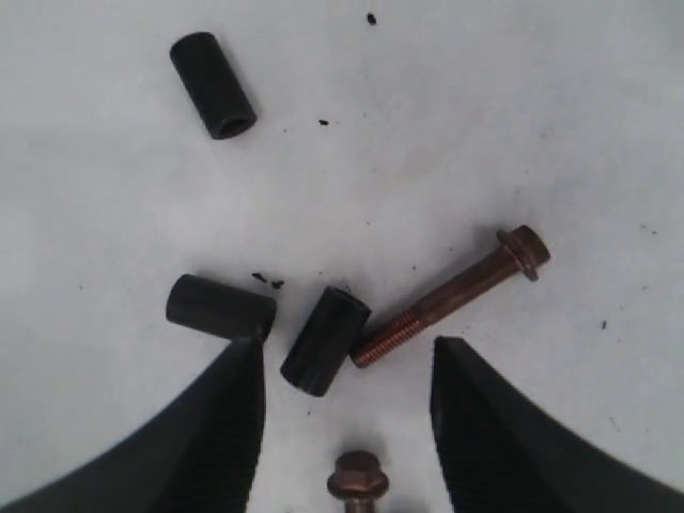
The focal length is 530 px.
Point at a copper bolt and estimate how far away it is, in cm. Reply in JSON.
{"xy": [454, 296], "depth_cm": 17.1}
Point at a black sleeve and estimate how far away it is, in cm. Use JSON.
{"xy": [323, 340], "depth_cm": 16.9}
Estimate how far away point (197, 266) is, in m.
0.181
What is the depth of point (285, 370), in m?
0.171
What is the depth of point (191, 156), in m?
0.183
